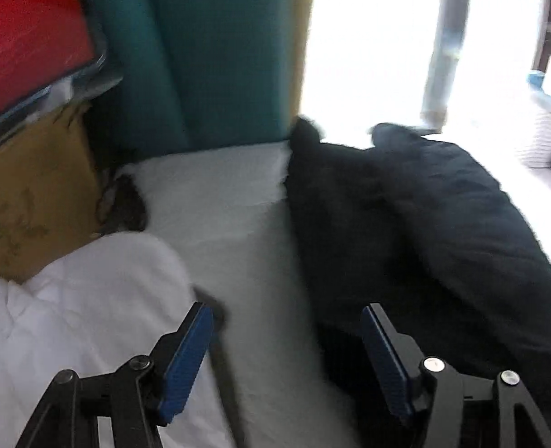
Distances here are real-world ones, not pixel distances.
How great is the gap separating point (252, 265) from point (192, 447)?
0.17 meters

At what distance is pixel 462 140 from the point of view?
0.47 m

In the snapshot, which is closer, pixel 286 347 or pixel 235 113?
pixel 286 347

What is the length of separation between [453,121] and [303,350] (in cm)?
61.2

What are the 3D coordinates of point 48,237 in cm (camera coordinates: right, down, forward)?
(-24.1, 1.0, 22.3)

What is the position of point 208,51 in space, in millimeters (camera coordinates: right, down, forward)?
(-81, -206, 281)

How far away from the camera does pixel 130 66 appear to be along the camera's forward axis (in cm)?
25.3

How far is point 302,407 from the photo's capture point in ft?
0.54

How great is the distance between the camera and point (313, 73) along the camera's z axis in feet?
1.42

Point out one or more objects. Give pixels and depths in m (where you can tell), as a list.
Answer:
- cardboard box [5, 205]
- bare bedspread [222, 219]: 0.304 m
- white crumpled cloth [50, 332]
- black garment [448, 232]

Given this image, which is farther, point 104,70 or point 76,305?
point 104,70

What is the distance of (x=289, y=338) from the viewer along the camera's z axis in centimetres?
20.3

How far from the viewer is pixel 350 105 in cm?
49.7

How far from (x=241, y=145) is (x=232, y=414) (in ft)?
1.17

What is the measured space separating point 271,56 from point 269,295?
27.3 centimetres

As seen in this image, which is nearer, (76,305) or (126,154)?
(76,305)

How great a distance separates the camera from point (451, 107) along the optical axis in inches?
19.30

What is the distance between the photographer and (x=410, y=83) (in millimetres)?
466
